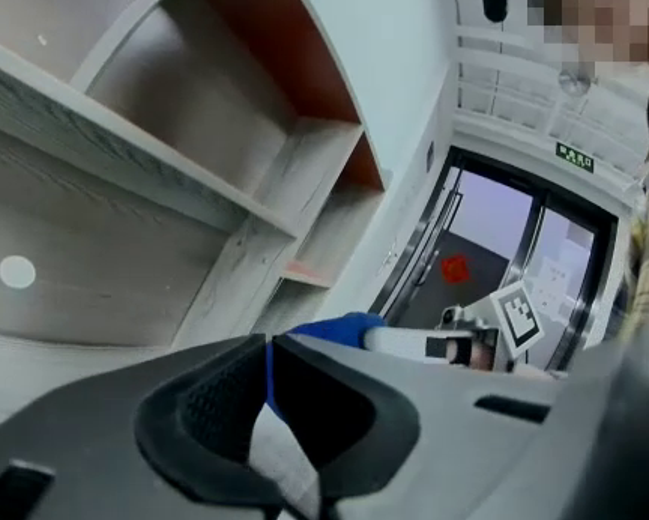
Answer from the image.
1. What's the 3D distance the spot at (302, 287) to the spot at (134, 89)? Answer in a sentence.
The vector from the spot at (302, 287) to the spot at (134, 89) has a length of 537 mm.
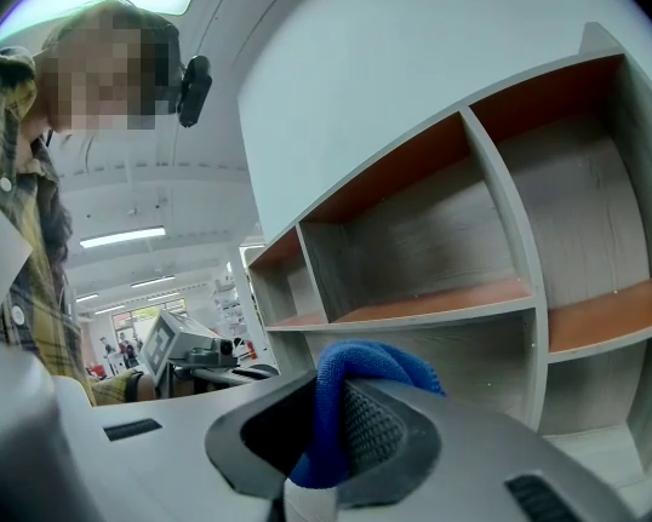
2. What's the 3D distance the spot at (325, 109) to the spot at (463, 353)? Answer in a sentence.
The vector from the spot at (325, 109) to the spot at (463, 353) has a length of 657 mm.
